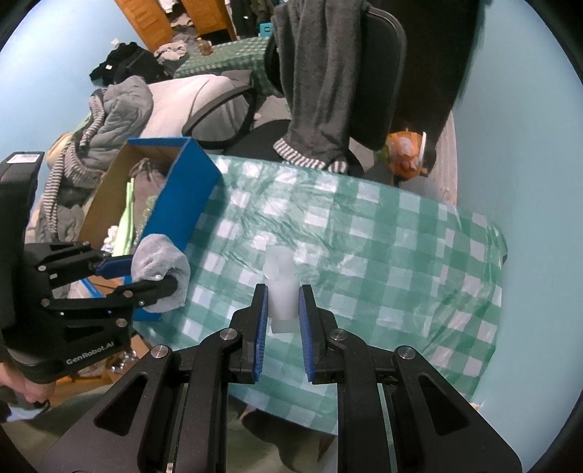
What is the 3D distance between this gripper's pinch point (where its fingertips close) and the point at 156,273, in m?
0.10

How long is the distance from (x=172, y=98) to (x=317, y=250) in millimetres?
1307

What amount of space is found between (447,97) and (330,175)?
2.675 feet

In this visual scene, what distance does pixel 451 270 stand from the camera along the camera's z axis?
263 mm

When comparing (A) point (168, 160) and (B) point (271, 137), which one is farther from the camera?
(B) point (271, 137)

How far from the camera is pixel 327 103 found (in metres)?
0.51

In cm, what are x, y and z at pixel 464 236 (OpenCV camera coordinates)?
(28.9, 0.2, 27.2)

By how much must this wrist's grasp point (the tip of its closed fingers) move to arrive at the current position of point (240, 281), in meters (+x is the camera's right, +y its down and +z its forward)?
(-0.065, 0.033, 0.206)

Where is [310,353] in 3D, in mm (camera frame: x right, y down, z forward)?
(10, 42, 73)

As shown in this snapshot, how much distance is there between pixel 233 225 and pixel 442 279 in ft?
1.13

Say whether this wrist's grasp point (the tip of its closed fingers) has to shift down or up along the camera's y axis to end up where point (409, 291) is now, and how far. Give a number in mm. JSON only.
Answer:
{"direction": "down", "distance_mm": 42}

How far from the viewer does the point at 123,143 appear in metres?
0.93

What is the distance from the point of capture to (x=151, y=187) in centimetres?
39.6

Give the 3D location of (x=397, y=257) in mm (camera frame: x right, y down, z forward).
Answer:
(166, 32, 293)

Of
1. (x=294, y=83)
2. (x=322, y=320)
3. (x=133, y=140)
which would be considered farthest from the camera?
(x=294, y=83)

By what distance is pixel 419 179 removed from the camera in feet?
2.10

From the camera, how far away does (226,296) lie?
0.33 meters

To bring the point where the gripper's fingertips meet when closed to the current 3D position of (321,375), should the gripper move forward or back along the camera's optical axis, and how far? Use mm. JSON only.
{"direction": "back", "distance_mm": 64}

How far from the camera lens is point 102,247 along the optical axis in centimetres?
38.7

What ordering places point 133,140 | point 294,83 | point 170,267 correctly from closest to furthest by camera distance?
point 170,267, point 133,140, point 294,83

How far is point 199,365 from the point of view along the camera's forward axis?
6.0 cm

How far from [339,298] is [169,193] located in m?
0.29

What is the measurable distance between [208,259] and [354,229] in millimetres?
238

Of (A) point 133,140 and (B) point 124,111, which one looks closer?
(A) point 133,140

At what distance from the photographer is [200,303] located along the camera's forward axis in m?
0.34

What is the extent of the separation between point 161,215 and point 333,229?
258 mm
